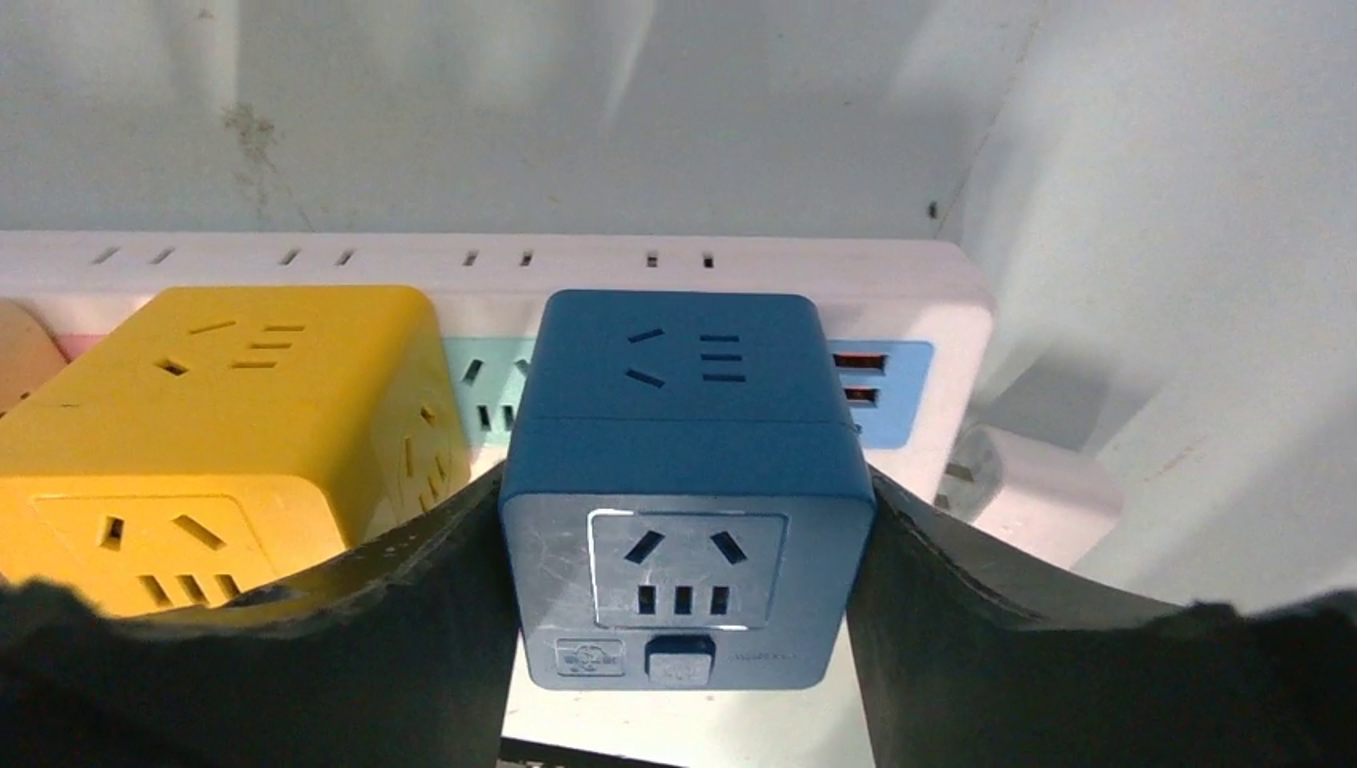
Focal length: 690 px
[request] If you scatter-plot the objects' pixel coordinates on matplotlib's default y-up axes without inverting them, which of the blue cube plug near (690, 504) or the power strip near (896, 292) is plotted higher?
[reply] the blue cube plug
[request] If this photo were mirrored by mistake, on which side of the power strip would the yellow adapter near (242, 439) appear, right or left?
[reply] right
[request] If the picture were flipped upside down, would the power strip be below the yellow adapter?
[reply] yes
[request] To shove the yellow adapter toward the middle of the image, which side of it do you press on, right or left?
[reply] left
[request] Which way could the white plug near (1024, 488) slide in the image and risk hitting the blue cube plug near (690, 504), right or left?
[reply] left
[request] Using a heat-style depth colormap where near is light and far is dark, would the power strip or the yellow adapter be the darker patch? Answer the power strip or the yellow adapter.
[reply] the power strip
